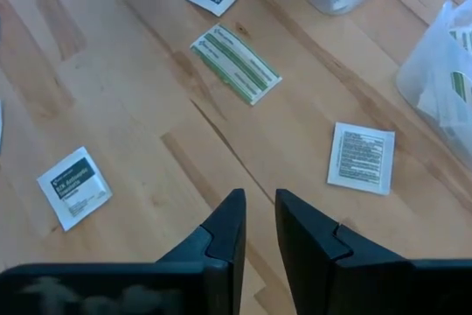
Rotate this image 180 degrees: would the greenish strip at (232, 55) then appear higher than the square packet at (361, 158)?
no
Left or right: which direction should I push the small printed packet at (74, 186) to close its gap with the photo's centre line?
right
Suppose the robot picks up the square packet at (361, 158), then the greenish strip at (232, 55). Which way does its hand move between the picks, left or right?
left
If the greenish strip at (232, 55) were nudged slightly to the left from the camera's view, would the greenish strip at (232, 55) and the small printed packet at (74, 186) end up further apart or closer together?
closer together
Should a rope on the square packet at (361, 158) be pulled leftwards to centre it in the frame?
yes
